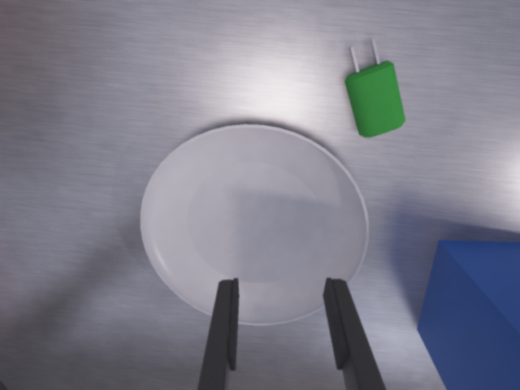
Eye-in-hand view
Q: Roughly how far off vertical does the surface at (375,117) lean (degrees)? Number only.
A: 88
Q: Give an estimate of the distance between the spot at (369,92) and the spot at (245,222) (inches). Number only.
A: 5
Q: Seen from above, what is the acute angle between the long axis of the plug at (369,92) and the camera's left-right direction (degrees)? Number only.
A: 69
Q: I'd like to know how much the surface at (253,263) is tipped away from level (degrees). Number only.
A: 0
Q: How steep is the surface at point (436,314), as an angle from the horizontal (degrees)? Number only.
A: 90
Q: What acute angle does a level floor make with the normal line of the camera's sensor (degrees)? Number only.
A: 67
